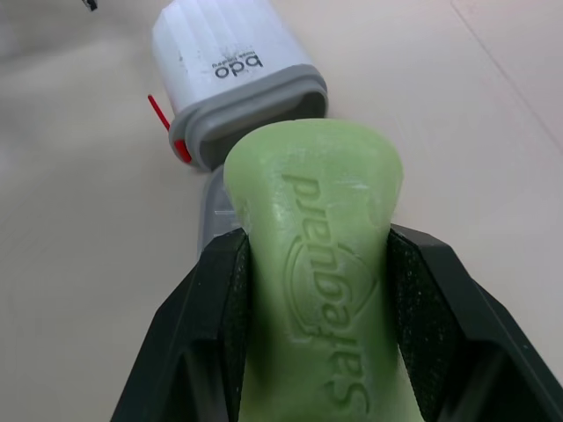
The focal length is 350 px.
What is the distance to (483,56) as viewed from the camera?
0.633 feet

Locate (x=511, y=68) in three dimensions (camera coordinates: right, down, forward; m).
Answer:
(0.127, -0.080, 0.189)

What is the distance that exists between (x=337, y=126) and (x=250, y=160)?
0.088 ft

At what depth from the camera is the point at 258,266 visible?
0.082 meters

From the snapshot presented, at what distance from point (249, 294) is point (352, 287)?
0.079 feet

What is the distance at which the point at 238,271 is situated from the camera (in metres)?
0.073

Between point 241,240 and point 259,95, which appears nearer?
point 241,240

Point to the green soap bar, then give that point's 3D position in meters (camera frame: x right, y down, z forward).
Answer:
[318, 264], at (0.008, 0.012, 0.078)

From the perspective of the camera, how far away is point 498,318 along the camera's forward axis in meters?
0.060

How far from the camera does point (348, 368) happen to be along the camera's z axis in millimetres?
73

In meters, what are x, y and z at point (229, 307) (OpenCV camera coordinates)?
(-0.010, 0.018, 0.063)

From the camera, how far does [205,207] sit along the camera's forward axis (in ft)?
0.530

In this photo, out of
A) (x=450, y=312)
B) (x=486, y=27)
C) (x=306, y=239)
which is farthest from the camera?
(x=486, y=27)

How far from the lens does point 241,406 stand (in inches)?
3.09

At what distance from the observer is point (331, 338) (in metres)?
0.074

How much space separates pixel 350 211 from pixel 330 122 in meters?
0.030

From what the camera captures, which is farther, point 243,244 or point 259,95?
point 259,95

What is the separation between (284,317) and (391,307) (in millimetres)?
26
